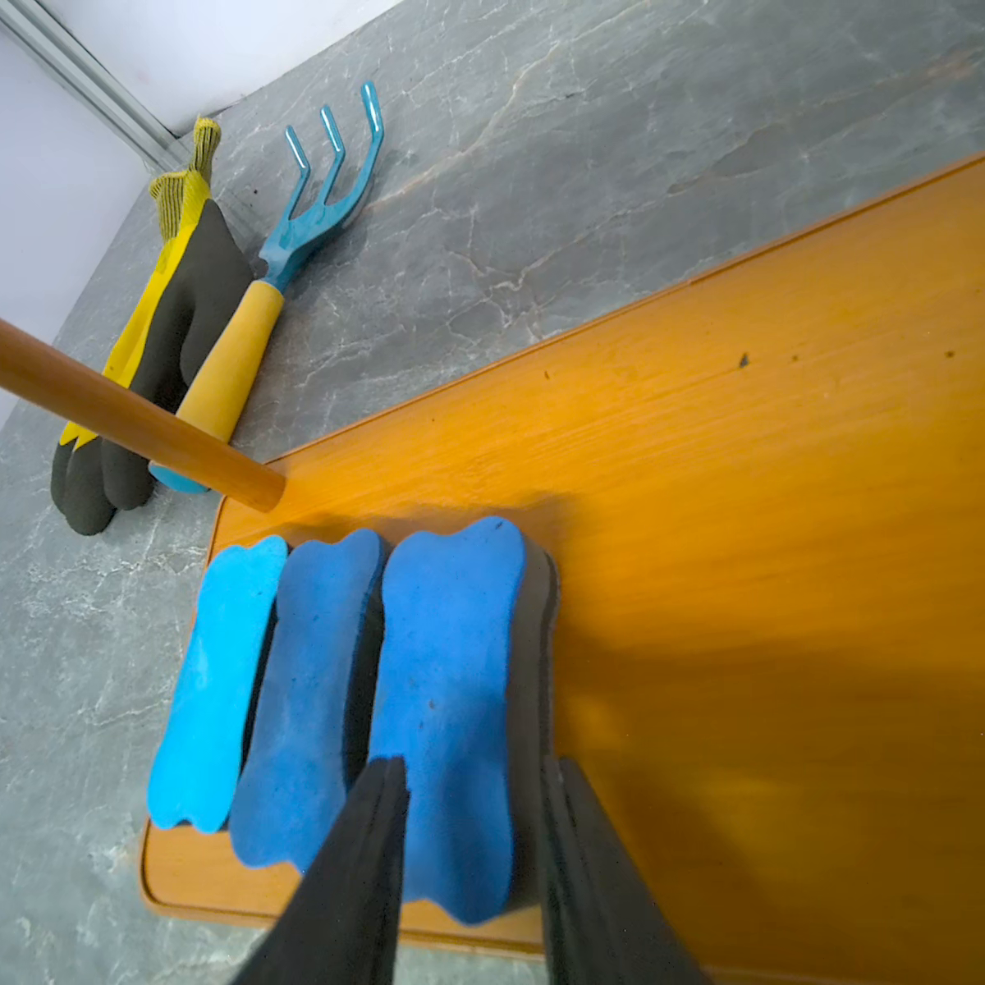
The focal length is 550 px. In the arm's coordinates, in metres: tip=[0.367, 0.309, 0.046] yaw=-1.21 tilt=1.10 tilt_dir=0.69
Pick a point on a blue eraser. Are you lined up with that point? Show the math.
Blue eraser: pixel (458, 708)
Going straight down, the gripper lands at: (474, 794)
Error right in the image ≈ -0.002 m
Error up in the image ≈ 0.014 m
Image right, in the arm's axes = (cos(yaw), sin(yaw)) = (cos(-1.21), sin(-1.21)) = (0.353, -0.936)
Image up, in the arm's axes = (-sin(yaw), cos(yaw)) = (0.936, 0.353)
Move = error right * image right + error up * image up = -0.002 * (0.353, -0.936) + 0.014 * (0.936, 0.353) = (0.012, 0.007) m
New position = tip + move = (0.367, 0.309) + (0.012, 0.007) = (0.379, 0.316) m
Length of the move = sqrt(0.012^2 + 0.007^2) = 0.014 m
Lined up (within 0.02 m)? 0.014 < 0.02, so yes
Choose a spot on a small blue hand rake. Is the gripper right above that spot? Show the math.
Small blue hand rake: pixel (322, 188)
Going straight down, the gripper lands at: (474, 794)
Error right in the image ≈ -0.112 m
Error up in the image ≈ 0.282 m
Image right, in the arm's axes = (cos(yaw), sin(yaw)) = (cos(-1.21), sin(-1.21)) = (0.353, -0.936)
Image up, in the arm's axes = (-sin(yaw), cos(yaw)) = (0.936, 0.353)
Move = error right * image right + error up * image up = -0.112 * (0.353, -0.936) + 0.282 * (0.936, 0.353) = (0.224, 0.204) m
New position = tip + move = (0.367, 0.309) + (0.224, 0.204) = (0.591, 0.513) m
Length of the move = sqrt(0.224^2 + 0.204^2) = 0.303 m
Lined up (within 0.02 m)? 0.303 >= 0.02, so no
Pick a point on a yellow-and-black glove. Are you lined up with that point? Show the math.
Yellow-and-black glove: pixel (175, 341)
Going straight down, the gripper lands at: (474, 794)
Error right in the image ≈ -0.180 m
Error up in the image ≈ 0.194 m
Image right, in the arm's axes = (cos(yaw), sin(yaw)) = (cos(-1.21), sin(-1.21)) = (0.353, -0.936)
Image up, in the arm's axes = (-sin(yaw), cos(yaw)) = (0.936, 0.353)
Move = error right * image right + error up * image up = -0.180 * (0.353, -0.936) + 0.194 * (0.936, 0.353) = (0.118, 0.237) m
New position = tip + move = (0.367, 0.309) + (0.118, 0.237) = (0.485, 0.546) m
Length of the move = sqrt(0.118^2 + 0.237^2) = 0.265 m
Lined up (within 0.02 m)? 0.265 >= 0.02, so no
